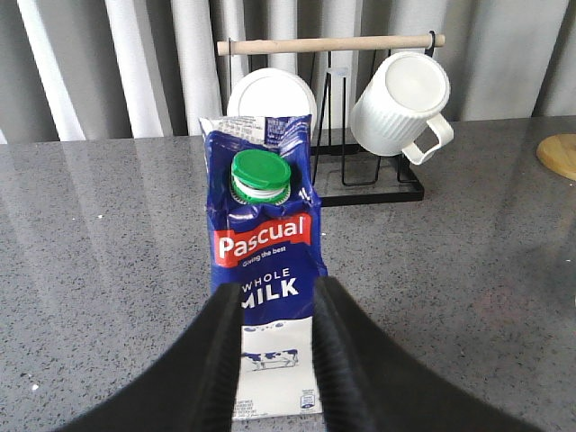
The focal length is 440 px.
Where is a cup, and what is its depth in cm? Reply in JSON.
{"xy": [402, 101], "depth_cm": 42.8}
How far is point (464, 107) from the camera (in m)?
0.719
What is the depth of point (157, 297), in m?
0.401
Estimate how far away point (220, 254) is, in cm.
21.3
